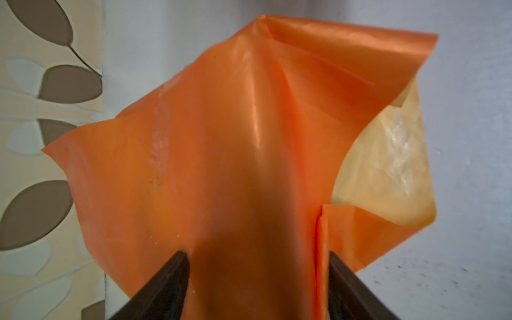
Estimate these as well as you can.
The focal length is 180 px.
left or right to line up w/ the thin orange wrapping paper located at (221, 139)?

I'm going with left.

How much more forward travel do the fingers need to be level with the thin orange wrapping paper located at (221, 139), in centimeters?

I'd say 1.4 centimeters.

